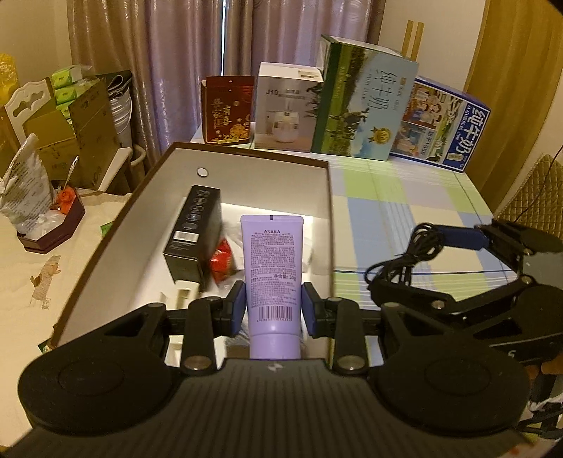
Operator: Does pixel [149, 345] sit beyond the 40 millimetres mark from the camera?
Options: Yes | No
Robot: Yes
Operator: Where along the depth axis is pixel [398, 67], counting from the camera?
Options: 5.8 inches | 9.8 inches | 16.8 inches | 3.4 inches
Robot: 16.8 inches
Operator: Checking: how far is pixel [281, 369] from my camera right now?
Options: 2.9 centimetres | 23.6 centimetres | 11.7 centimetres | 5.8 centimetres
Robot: 5.8 centimetres
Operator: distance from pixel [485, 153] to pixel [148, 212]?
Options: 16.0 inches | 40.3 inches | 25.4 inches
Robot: 40.3 inches
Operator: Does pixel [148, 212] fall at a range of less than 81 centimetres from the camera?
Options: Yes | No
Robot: Yes
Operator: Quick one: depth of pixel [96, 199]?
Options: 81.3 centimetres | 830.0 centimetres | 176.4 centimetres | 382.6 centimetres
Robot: 81.3 centimetres
